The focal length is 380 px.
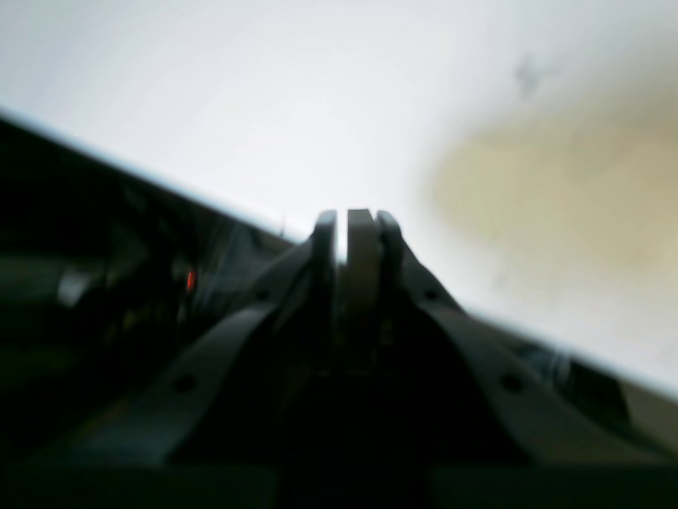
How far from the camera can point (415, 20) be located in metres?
0.160

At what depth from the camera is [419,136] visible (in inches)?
6.10

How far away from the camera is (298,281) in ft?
0.293

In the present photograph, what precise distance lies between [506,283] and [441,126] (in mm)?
67

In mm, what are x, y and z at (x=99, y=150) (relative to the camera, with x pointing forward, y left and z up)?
(199, 122, 53)

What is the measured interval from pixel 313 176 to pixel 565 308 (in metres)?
0.111

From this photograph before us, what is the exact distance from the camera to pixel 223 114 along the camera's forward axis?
180 millimetres

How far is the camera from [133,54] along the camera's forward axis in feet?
0.649

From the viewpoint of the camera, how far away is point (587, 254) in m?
0.135

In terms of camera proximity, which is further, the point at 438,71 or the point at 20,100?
the point at 20,100

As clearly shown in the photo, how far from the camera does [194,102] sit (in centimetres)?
18.5

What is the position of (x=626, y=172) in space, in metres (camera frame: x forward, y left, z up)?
(0.134, -0.103, 0.030)

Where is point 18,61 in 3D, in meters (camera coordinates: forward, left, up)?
(0.220, 0.180, 0.108)

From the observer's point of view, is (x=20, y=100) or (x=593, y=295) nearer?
(x=593, y=295)

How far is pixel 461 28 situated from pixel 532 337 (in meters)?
0.125

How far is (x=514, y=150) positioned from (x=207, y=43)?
0.489ft

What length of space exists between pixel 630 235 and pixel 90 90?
256 mm

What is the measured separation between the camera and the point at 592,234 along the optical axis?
0.135m

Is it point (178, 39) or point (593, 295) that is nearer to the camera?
point (593, 295)

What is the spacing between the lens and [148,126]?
192 mm
